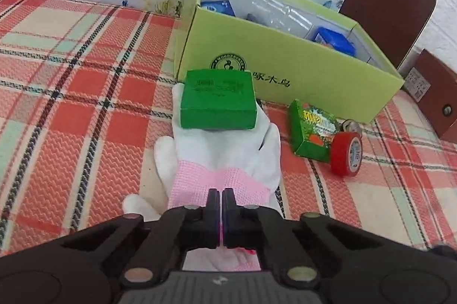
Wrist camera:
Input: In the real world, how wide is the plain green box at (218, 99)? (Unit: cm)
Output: 5.9 cm
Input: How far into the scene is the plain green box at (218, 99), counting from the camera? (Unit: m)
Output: 0.221 m
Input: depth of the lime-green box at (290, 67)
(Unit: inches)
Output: 10.9 in
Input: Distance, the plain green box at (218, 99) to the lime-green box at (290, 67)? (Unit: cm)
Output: 10.1 cm
